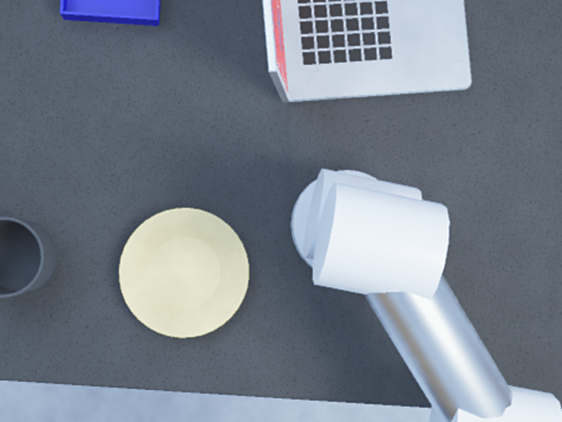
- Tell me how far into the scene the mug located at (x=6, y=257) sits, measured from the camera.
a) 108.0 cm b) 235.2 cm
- a
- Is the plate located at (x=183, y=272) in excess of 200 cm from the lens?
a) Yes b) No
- b
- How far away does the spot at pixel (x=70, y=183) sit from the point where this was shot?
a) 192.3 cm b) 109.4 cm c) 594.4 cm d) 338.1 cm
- b
